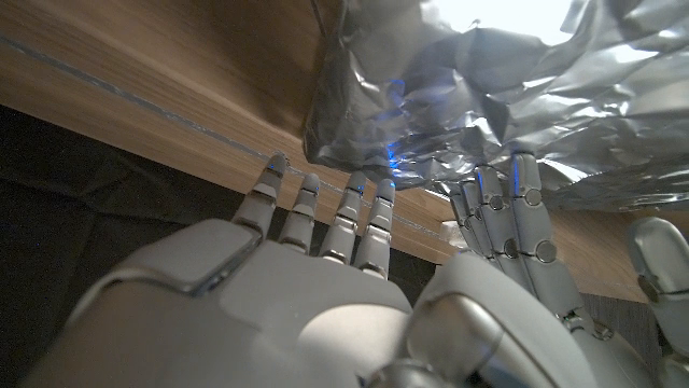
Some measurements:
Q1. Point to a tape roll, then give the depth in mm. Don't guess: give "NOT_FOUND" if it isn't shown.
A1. NOT_FOUND

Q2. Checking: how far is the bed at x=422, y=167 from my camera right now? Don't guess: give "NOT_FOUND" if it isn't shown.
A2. NOT_FOUND

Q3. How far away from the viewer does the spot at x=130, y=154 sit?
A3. 405 mm

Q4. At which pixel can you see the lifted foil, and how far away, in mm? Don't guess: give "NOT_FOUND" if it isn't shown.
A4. x=486, y=97, 113 mm

